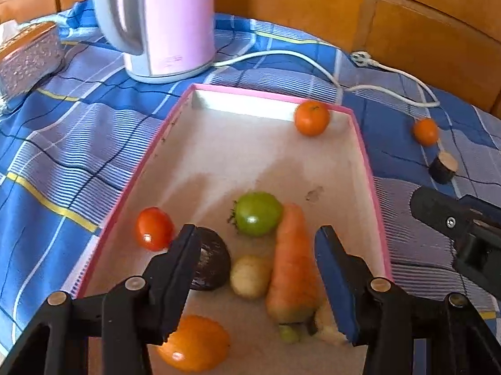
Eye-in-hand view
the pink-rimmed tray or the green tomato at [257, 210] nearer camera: green tomato
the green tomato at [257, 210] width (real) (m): 0.033
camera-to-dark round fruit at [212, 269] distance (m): 0.154
